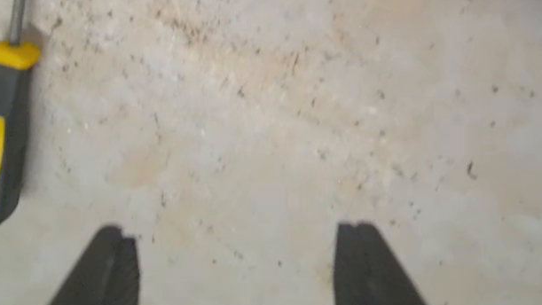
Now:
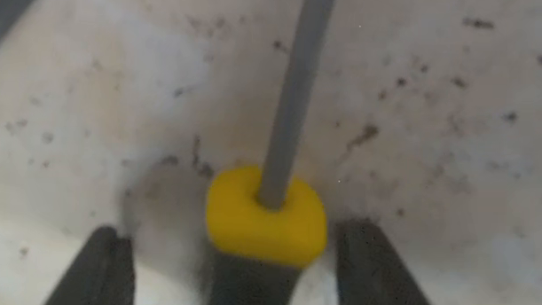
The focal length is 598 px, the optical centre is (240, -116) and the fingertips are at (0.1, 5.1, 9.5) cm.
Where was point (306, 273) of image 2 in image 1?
[26, 77]
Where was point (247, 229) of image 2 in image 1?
[3, 57]
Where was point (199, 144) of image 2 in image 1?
out of view
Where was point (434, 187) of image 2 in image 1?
[87, 50]
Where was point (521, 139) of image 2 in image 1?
[115, 24]
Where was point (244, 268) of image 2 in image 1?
out of view
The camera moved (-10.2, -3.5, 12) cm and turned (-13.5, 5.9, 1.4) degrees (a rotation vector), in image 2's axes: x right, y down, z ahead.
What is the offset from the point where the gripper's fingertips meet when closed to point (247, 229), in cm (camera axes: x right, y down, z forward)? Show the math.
Match in image 1: (3, 57)
Lens distortion: small
Without the rotation = (3, 57) rotated by (13.5, -5.9, -1.4) degrees = (-57, -78)
Parallax in y = -78 - 229 = -307 px
Pixels from centre = -78 - (-116) = 38 px
Depth = (focal length · move down - pixels from centre · move ahead) / parallax = (598 · (-3.5) - 38 · 12) / (-307) = (-2093 - 456) / (-307) = -2549 / (-307) = 8.3 cm
Right of the camera ≈ 0.1 cm
Down from the camera ≈ 4.5 cm
Offset = (right, down, depth) - fingertips = (0.1, 4.5, 8.3) - (0.1, 5.1, 9.5) = (0.0, -0.6, -1.2) cm
Is that point where the fingertips would close? maybe
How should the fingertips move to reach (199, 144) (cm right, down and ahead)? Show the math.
Match in image 1: out of view, so can't triangulate
Estimated depth ≈ 8.9 cm
Right of the camera ≈ -0.6 cm
Down from the camera ≈ 3.6 cm
Offset = (right, down, depth) - fingertips = (-0.6, 3.6, 8.9) - (0.1, 5.1, 9.5) = (-0.7, -1.5, -0.6) cm
Is that point where the fingertips would close? maybe
